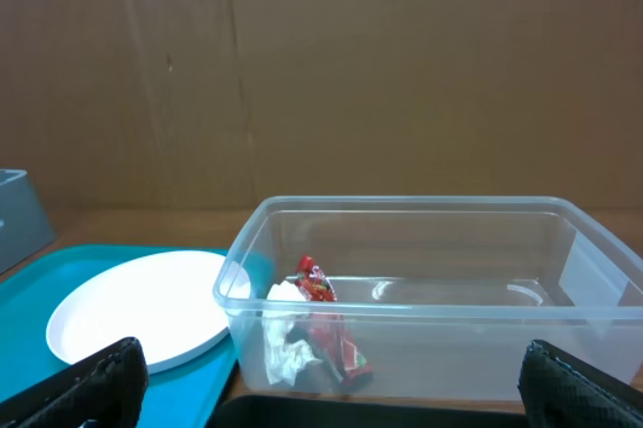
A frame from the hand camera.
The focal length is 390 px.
What direction, left or right, puts the gripper in line with the round white plate at column 145, row 301? Return JSON. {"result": "left"}
